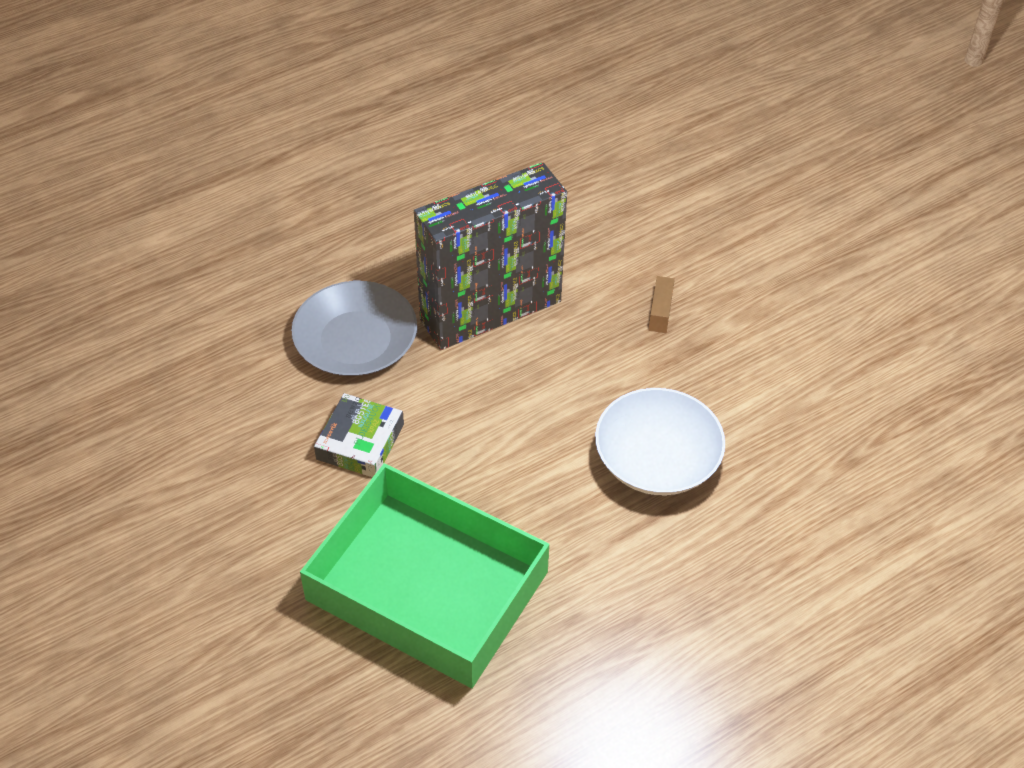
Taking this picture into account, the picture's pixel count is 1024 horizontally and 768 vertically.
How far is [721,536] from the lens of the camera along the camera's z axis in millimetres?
1653

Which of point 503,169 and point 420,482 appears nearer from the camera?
point 420,482

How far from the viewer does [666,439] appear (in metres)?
1.73

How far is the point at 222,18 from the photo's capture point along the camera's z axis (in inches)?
87.97

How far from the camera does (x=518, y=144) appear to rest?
2.06m

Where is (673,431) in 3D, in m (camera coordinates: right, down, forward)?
(0.194, 0.057, 1.737)

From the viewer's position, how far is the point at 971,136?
2.08 m

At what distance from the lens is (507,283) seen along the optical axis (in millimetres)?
1790

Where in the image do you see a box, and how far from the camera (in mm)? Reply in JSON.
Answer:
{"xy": [490, 254], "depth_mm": 1734}

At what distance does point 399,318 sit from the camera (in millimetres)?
1837

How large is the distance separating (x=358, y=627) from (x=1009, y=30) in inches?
55.40

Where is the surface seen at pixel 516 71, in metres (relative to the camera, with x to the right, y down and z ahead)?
(0.007, -0.468, 2.163)

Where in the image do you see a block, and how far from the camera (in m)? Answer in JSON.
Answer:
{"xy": [661, 304], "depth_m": 1.833}

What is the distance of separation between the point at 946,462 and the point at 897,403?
0.10m

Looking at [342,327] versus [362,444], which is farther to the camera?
[342,327]

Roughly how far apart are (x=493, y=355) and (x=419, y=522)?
0.27m

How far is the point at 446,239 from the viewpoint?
5.492ft

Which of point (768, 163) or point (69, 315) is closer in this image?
point (69, 315)

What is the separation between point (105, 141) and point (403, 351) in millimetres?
602
